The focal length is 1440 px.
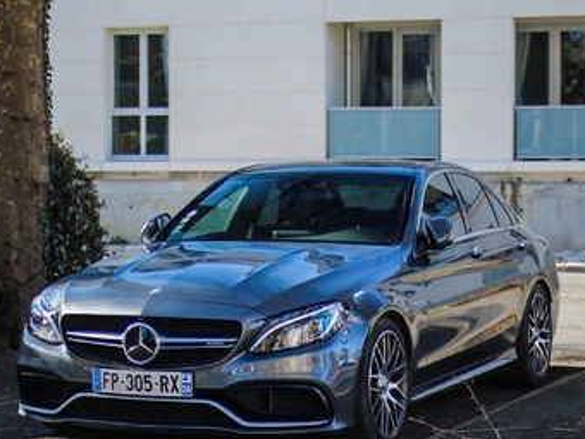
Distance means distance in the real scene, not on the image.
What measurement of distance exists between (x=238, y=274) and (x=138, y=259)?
3.05ft

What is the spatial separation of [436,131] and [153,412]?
20983 mm

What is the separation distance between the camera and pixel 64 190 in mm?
13730

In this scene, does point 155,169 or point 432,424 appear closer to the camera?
point 432,424

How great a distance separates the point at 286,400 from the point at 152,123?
22.5 m

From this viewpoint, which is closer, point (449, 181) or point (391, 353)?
point (391, 353)

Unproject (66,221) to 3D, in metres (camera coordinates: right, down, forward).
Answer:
(-2.16, 0.02, 13.78)

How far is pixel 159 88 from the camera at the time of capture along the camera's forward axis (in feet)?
96.6

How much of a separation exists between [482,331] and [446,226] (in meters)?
1.02

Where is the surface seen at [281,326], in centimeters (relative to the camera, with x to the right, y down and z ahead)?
(-6, 54, 732)

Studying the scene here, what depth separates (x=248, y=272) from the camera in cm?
773

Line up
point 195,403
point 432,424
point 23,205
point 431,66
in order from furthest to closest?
point 431,66 → point 23,205 → point 432,424 → point 195,403

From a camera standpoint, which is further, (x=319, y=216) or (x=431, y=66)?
(x=431, y=66)

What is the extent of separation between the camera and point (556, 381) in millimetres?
10342

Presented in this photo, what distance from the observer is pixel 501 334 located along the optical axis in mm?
9600

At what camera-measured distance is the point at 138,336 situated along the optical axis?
739 cm

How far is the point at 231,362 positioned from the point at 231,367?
28mm

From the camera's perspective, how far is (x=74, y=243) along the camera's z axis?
1390 centimetres

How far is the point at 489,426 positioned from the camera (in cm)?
825

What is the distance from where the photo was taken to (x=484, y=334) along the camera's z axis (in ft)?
30.5

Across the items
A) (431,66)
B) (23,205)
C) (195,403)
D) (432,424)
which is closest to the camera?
(195,403)

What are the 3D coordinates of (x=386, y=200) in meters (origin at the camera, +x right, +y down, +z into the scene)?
(0.58, -0.12, 8.87)

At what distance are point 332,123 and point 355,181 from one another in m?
19.3
